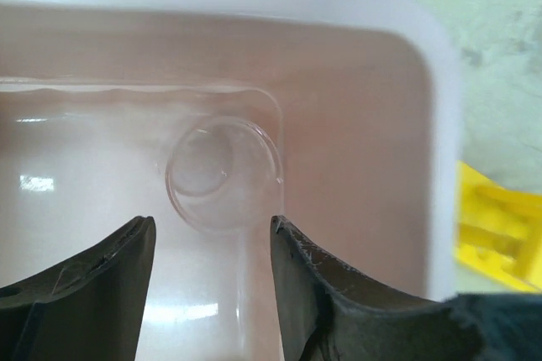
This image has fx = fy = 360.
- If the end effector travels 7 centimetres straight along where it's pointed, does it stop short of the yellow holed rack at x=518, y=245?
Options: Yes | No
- No
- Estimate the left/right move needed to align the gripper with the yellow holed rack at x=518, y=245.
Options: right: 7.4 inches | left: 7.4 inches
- right: 7.4 inches
